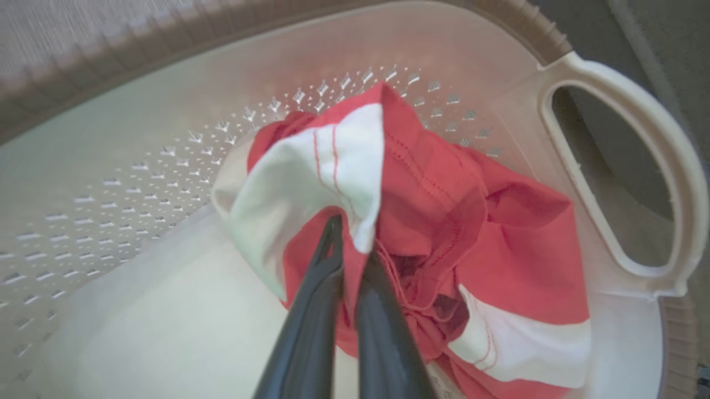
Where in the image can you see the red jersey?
[460, 221]

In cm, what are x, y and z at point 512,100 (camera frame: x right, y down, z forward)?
(7.8, -4.4, 13.1)

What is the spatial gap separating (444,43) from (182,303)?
0.660 ft

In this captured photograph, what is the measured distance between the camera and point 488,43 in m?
0.12

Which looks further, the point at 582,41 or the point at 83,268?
the point at 582,41

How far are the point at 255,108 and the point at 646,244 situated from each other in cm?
48.8

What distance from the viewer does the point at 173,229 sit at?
16.2cm

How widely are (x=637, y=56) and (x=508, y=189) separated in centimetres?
16.4

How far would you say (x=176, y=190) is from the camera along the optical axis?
5.29 inches

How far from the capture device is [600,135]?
25.2cm

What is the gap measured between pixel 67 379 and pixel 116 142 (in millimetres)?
135

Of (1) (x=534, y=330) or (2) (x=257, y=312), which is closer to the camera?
(1) (x=534, y=330)

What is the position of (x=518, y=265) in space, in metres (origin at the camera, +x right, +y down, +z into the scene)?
(0.084, 0.038, 0.136)

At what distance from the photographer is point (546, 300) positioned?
0.427 feet

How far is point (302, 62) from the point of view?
0.347ft

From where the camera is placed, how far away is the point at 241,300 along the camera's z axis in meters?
0.17

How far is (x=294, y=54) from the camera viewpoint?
100mm

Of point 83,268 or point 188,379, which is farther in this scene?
point 188,379
